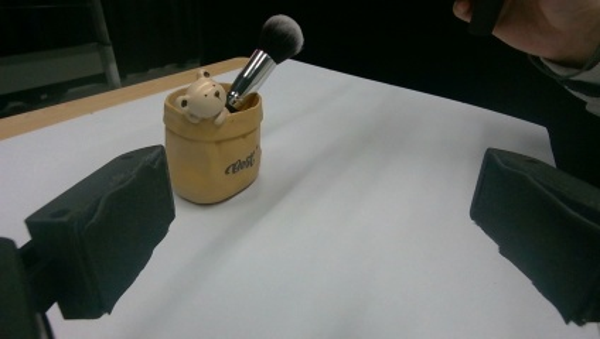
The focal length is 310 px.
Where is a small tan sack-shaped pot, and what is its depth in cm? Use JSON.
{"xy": [212, 151], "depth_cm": 22.8}
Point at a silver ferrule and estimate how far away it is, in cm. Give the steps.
Location: (259, 67)
Edges: (238, 75), (258, 88)
Span in the image = √((258 - 238)² + (88 - 75)²) = 24 px
Physical span ≈ 1.9 cm
Distance = focal length × physical span / span in the image = 310 × 1.9 / 24 = 24.5 cm
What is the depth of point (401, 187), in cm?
30.6
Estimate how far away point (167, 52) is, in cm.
217.1
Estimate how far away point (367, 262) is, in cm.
22.3
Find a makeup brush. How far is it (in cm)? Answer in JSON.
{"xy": [280, 38], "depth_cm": 24.4}
